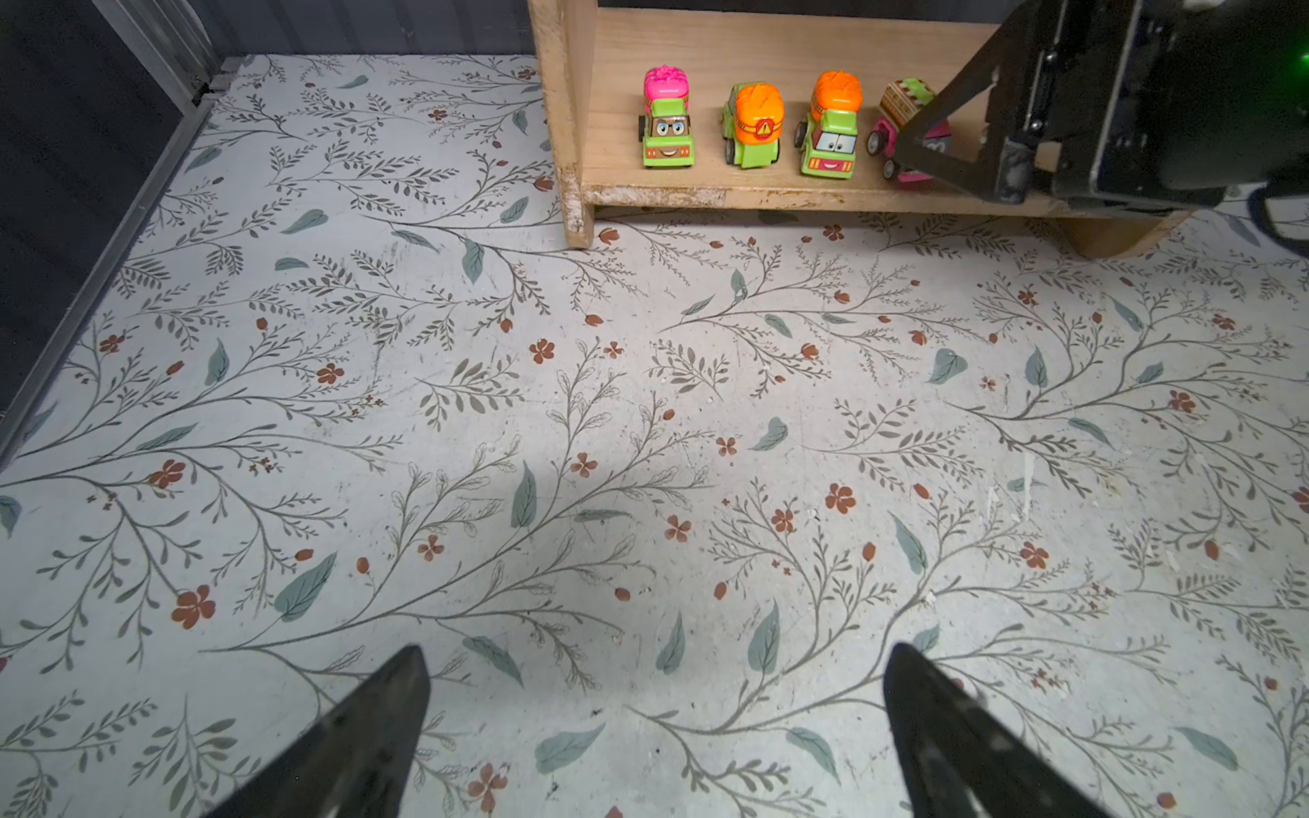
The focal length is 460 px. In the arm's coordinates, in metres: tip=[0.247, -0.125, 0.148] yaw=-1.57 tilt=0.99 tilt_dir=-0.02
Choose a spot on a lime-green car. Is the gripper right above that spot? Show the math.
Lime-green car: at (665, 129)
Where the gripper would land: (643, 687)
Error right in the picture ≈ 0.010 m
Error up in the picture ≈ 0.253 m
Picture right, in the arm's axes = (cos(yaw), sin(yaw)) = (cos(-1.57), sin(-1.57)) = (0.001, -1.000)
Picture up, in the arm's axes = (-sin(yaw), cos(yaw)) = (1.000, 0.001)
Move = error right × picture right + error up × picture up = 0.010 × (0.001, -1.000) + 0.253 × (1.000, 0.001) = (0.253, -0.010) m
New position = tip + move = (0.247, -0.125) + (0.253, -0.010) = (0.500, -0.135) m
Distance to move = √(0.253² + (-0.010)²) = 0.253 m
Lined up (within 0.02 m)? 0.253 ≥ 0.02, so no
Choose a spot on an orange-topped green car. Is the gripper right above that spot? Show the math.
Orange-topped green car: at (752, 112)
Where the gripper would land: (643, 687)
Error right in the picture ≈ 0.056 m
Error up in the picture ≈ 0.252 m
Picture right, in the arm's axes = (cos(yaw), sin(yaw)) = (cos(-1.57), sin(-1.57)) = (0.001, -1.000)
Picture up, in the arm's axes = (-sin(yaw), cos(yaw)) = (1.000, 0.001)
Move = error right × picture right + error up × picture up = 0.056 × (0.001, -1.000) + 0.252 × (1.000, 0.001) = (0.252, -0.056) m
New position = tip + move = (0.247, -0.125) + (0.252, -0.056) = (0.499, -0.181) m
Distance to move = √(0.252² + (-0.056)²) = 0.258 m
Lined up (within 0.02 m)? 0.258 ≥ 0.02, so no
